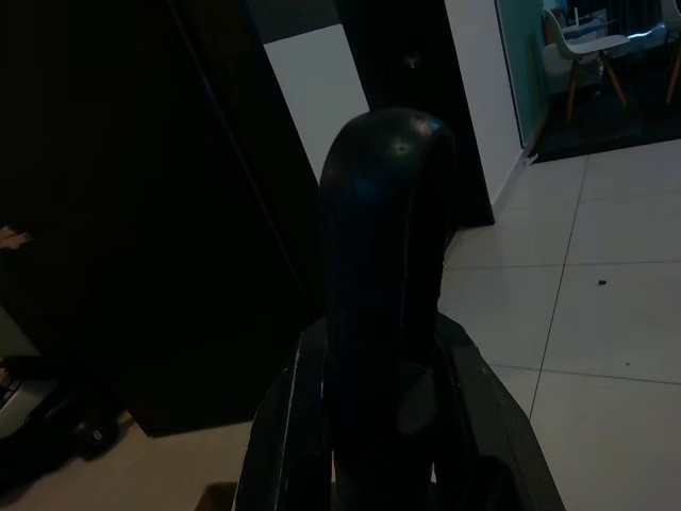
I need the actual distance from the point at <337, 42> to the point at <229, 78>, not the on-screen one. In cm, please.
33 cm
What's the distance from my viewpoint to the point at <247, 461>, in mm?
64 mm
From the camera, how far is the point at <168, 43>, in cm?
92 cm
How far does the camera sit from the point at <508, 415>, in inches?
3 in
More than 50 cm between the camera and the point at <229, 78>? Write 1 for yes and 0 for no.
1
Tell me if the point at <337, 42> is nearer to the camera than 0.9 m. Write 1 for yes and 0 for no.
0
